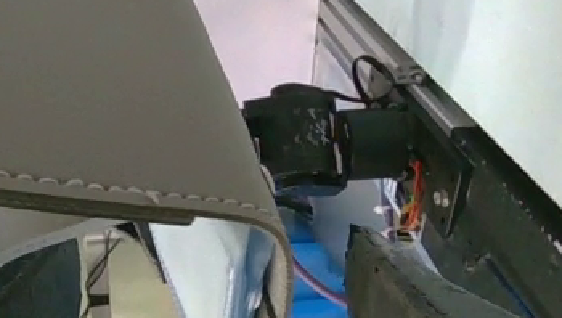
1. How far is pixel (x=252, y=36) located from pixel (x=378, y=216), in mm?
The distance from pixel (x=252, y=36) to pixel (x=378, y=216) is 295 mm.
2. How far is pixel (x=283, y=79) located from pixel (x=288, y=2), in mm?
The distance from pixel (x=283, y=79) to pixel (x=288, y=2) is 106 mm.
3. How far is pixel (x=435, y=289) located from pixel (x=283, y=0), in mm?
The distance from pixel (x=435, y=289) to pixel (x=283, y=0) is 779 mm.
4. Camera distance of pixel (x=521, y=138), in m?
In this image, the depth of pixel (x=521, y=138) is roughly 0.468 m.
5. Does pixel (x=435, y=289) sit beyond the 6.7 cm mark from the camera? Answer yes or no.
Yes
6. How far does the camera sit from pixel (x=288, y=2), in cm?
In camera coordinates, pixel (x=288, y=2) has a depth of 85.8 cm.
